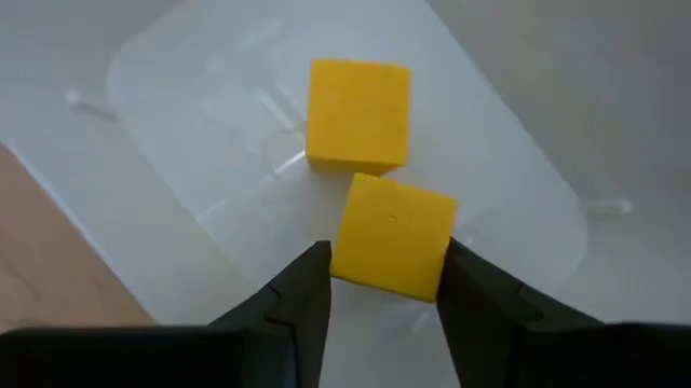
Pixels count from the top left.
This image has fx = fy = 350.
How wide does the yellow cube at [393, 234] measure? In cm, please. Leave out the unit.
2.9
